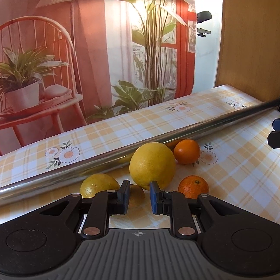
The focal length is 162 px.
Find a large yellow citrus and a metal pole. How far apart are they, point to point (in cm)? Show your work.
Large yellow citrus: pixel (152, 165), depth ≈ 17.1 cm
Metal pole: pixel (108, 162), depth ≈ 20.6 cm
Offset across the image ≈ 5.4 cm
Depth offset = 20.6 - 17.1 = 3.5 cm
Straight-line distance = sqrt(offset across the image^2 + depth offset^2) = sqrt(5.4^2 + 3.5^2) = 6.4 cm
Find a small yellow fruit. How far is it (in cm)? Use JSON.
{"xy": [137, 195], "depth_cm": 17.3}
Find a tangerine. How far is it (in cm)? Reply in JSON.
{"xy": [194, 186], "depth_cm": 16.5}
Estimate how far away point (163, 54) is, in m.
0.555
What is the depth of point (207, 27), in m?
0.666
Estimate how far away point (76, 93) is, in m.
0.537
